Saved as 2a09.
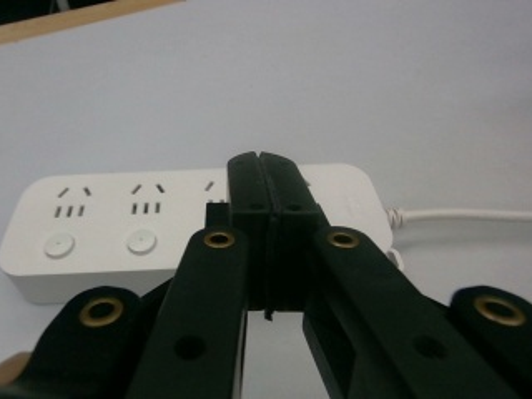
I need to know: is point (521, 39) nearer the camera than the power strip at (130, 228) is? No.
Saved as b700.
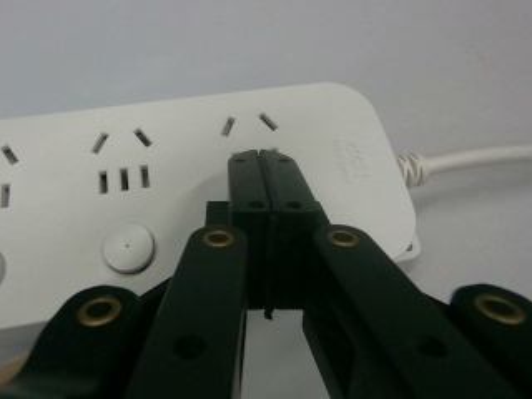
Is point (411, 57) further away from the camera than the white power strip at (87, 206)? Yes.
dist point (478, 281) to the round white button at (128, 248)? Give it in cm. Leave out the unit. 12.9
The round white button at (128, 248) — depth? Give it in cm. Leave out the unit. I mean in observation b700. 9.9
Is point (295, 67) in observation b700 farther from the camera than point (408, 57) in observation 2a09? No.
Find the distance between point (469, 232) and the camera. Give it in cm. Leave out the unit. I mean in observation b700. 15.3
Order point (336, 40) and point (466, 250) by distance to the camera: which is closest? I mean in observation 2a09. point (466, 250)
